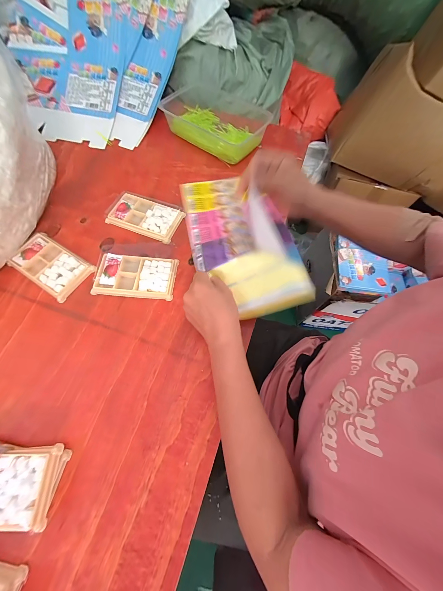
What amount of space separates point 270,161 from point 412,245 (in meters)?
0.249

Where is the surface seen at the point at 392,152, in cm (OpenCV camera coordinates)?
(57.4, -48.2, 71.9)

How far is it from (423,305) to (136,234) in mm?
437

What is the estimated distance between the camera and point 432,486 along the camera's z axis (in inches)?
5.49

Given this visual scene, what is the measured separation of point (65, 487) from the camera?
0.872 ft

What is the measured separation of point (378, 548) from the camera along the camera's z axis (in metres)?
0.145

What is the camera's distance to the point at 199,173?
1.575 ft

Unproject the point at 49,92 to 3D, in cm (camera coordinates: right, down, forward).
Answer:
(-41.4, -48.7, 51.3)

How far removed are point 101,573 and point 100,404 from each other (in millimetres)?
171

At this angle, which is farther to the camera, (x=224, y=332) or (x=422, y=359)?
(x=224, y=332)

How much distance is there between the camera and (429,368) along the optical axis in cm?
18.2

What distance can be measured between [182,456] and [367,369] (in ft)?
0.827

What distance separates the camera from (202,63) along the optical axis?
541 mm

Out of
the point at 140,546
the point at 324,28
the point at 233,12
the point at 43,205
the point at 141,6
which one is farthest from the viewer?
the point at 324,28

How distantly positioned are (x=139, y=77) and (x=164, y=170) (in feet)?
0.840

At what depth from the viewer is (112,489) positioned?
26.5cm

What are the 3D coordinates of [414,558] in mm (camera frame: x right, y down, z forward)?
(116, 158, 129)

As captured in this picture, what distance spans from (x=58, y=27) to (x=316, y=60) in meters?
0.883

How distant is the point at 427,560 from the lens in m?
0.124

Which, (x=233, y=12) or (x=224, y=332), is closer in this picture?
(x=224, y=332)

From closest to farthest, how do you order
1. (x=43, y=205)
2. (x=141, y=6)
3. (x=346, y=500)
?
(x=346, y=500) → (x=43, y=205) → (x=141, y=6)

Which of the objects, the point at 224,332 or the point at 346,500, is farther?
the point at 224,332

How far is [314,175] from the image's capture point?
0.941m
